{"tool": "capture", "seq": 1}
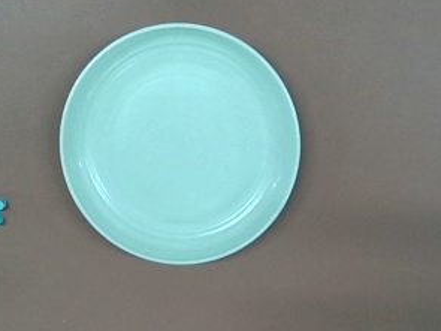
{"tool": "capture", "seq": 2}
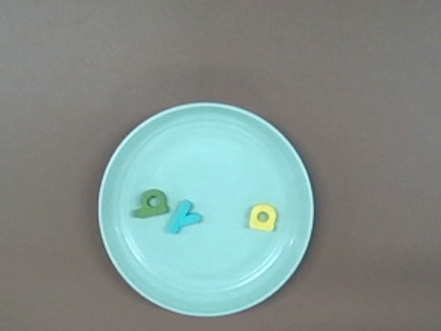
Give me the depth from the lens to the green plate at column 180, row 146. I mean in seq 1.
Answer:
approximately 19.6 inches
